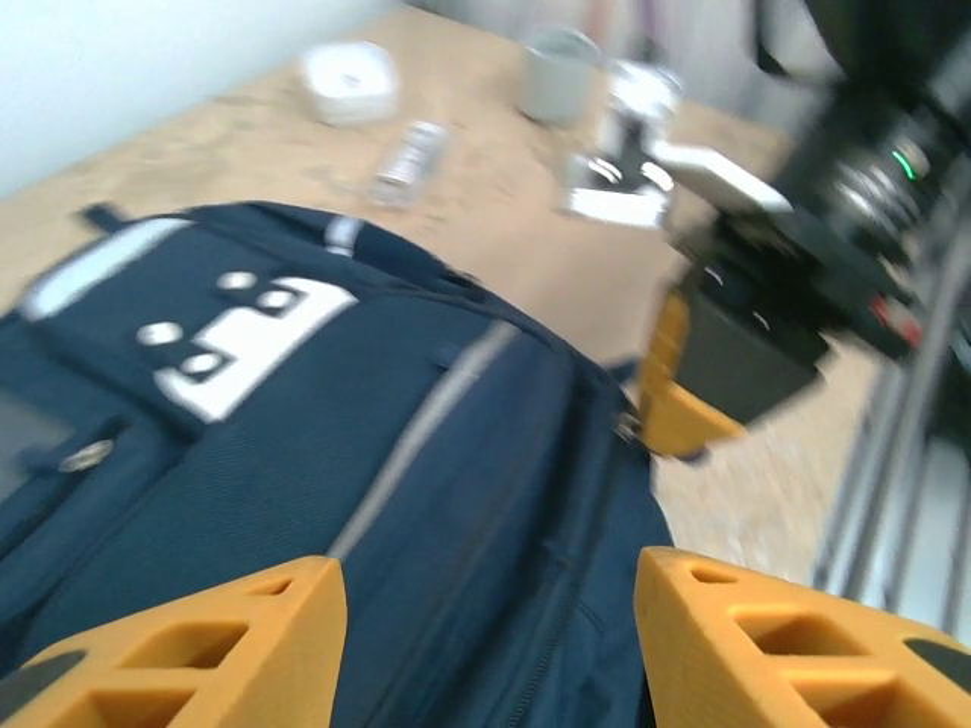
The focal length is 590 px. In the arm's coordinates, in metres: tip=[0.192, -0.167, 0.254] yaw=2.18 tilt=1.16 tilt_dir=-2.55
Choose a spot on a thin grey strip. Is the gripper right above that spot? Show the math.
Thin grey strip: at (483, 352)
Spot straight below the gripper: (460, 721)
Gap right in the picture ≈ 0.006 m
Gap up in the picture ≈ 0.160 m
Picture right, in the arm's axes = (cos(yaw), sin(yaw)) = (cos(2.18), sin(2.18)) = (-0.572, 0.820)
Picture up, in the arm's axes = (-sin(yaw), cos(yaw)) = (-0.820, -0.572)
Move = gap right × picture right + gap up × picture up = 0.006 × (-0.572, 0.820) + 0.160 × (-0.820, -0.572) = (-0.135, -0.087) m
Target = tip + move = (0.192, -0.167) + (-0.135, -0.087) = (0.057, -0.254) m
Distance to move = √((-0.135)² + (-0.087)²) = 0.161 m
Lined up (within 0.02 m)? 0.161 ≥ 0.02, so no
